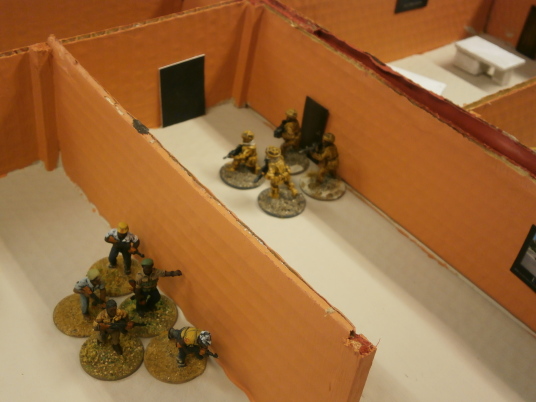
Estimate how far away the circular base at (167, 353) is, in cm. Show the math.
Opposite edges: (148, 342), (201, 374)
Actual size ≈ 2.5 cm
Size in the image = √((201 - 148)² + (374 - 342)²) = 62 px
Focal length ≈ 730 px
Depth = focal length × actual size / size in the image = 730 × 2.5 / 62 = 29.4 cm
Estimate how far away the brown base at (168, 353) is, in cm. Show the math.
Opposite edges: (146, 345), (198, 376)
Actual size ≈ 2.4 cm
Size in the image = √((198 - 146)² + (376 - 345)²) = 61 px
Depth = focal length × actual size / size in the image = 730 × 2.4 / 61 = 28.7 cm
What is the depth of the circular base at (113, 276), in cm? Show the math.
Opposite edges: (91, 266), (140, 266)
Actual size ≈ 2.2 cm
Size in the image = 140 - 91 = 49 px
Depth = focal length × actual size / size in the image = 730 × 2.2 / 49 = 32.8 cm
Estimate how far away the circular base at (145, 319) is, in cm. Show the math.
Opposite edges: (119, 308), (177, 308)
Actual size ≈ 2.4 cm
Size in the image = 177 - 119 = 58 px
Depth = focal length × actual size / size in the image = 730 × 2.4 / 58 = 30.2 cm
